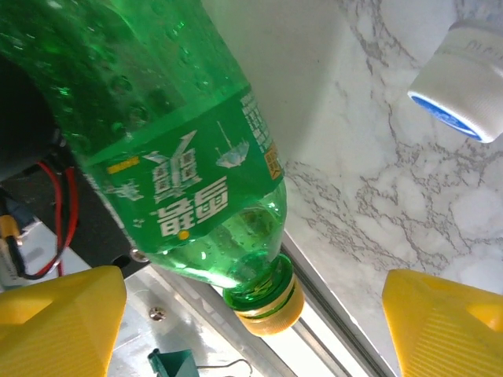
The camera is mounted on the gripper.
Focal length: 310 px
If two balls were rolled at equal speed straight from the camera, one to the yellow cap seen at (x=281, y=320) and one to the green soda bottle seen at (x=218, y=178), which object would be hit first, the yellow cap seen at (x=281, y=320) or the green soda bottle seen at (x=218, y=178)?
A. the green soda bottle
B. the yellow cap
A
Suppose the green soda bottle seen at (x=218, y=178) and the yellow cap seen at (x=281, y=320) traded spots. Would the green soda bottle seen at (x=218, y=178) then be nearer the camera than the yellow cap seen at (x=281, y=320)?
A. no
B. yes
A
